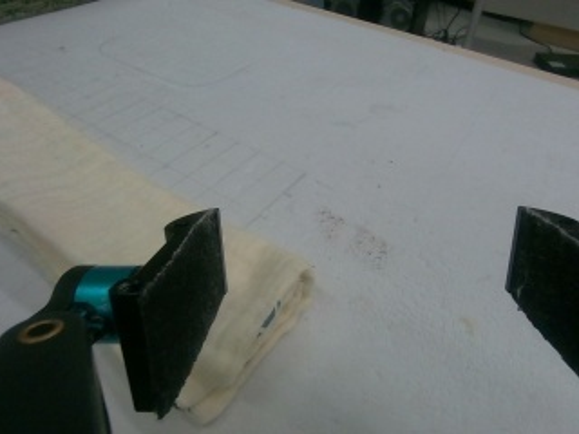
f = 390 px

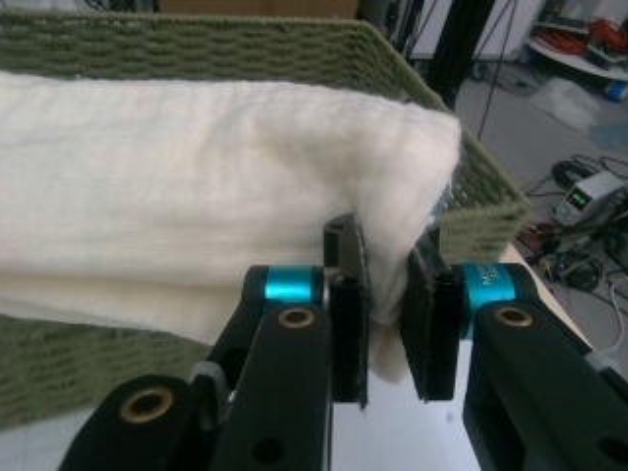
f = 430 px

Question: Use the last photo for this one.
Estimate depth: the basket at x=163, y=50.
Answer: It's 36.3 cm away.

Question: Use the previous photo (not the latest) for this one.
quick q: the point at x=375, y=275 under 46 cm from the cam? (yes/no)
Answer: yes

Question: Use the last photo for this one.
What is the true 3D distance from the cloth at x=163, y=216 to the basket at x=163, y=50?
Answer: Just about 30.0 cm.

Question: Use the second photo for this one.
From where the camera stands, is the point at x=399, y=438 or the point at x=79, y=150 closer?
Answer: Should be the point at x=79, y=150.

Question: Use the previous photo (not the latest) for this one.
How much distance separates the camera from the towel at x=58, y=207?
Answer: I'd say 20.4 cm.

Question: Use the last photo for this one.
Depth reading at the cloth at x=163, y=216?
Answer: Looks like 11.9 cm.

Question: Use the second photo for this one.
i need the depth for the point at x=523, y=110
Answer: Somewhere near 203.5 cm.

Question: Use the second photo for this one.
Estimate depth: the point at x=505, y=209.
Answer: 24.1 cm from the camera.

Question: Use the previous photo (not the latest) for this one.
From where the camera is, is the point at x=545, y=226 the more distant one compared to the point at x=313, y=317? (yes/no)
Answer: no

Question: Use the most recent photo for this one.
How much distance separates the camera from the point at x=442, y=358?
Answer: About 7.8 cm from the camera.

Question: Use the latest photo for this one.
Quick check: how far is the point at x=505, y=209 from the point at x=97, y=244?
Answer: Looks like 20.7 cm.

